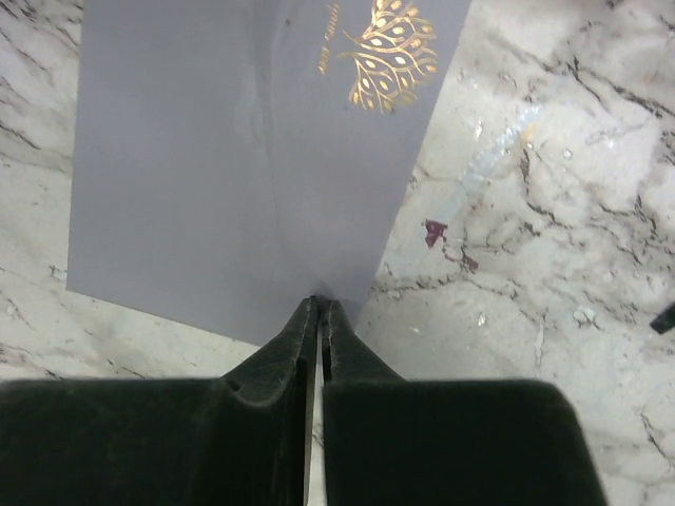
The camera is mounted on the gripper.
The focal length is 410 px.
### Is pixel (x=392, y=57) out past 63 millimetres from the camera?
yes

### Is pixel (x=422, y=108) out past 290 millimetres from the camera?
no

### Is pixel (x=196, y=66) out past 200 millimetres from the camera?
no

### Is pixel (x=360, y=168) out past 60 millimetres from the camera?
yes

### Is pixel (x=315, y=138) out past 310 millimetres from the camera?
no

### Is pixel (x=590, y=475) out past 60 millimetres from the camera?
no

